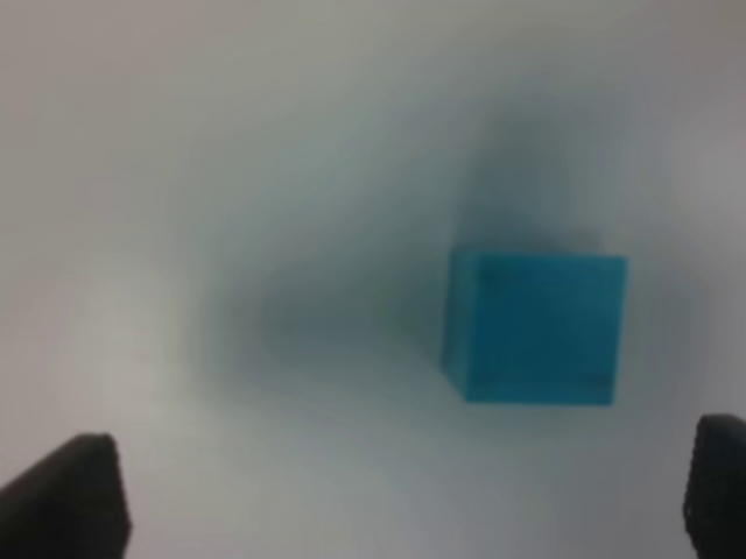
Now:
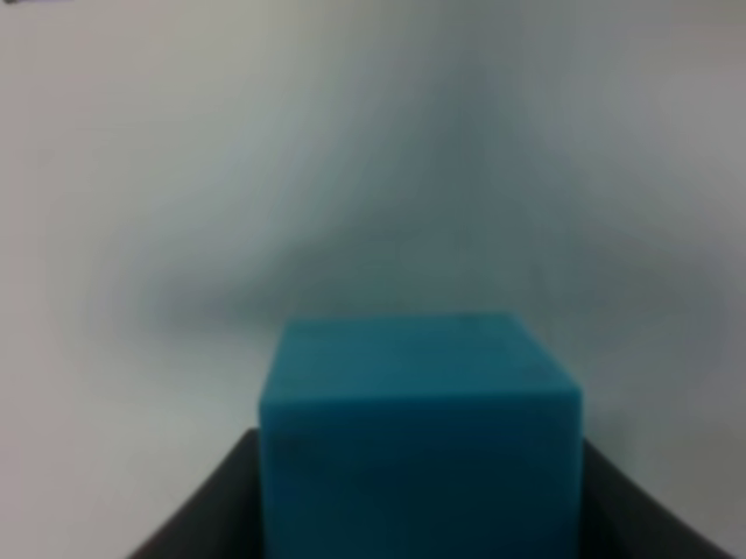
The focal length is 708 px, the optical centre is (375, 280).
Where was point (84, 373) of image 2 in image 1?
out of view
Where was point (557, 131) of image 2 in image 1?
out of view
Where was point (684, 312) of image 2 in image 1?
out of view
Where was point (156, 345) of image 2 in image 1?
out of view
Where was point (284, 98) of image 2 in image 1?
out of view
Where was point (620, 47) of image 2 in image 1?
out of view
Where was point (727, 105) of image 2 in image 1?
out of view
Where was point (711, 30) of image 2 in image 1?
out of view
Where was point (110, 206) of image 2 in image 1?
out of view
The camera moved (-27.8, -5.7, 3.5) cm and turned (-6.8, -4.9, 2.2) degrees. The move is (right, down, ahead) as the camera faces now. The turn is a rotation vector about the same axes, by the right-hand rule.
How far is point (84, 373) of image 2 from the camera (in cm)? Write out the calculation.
Same point in image 1: out of view, so can't triangulate
Depth by eye ~ 17.8 cm
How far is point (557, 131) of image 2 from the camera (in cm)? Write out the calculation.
Same point in image 1: out of view, so can't triangulate
Depth by eye ~ 17.1 cm
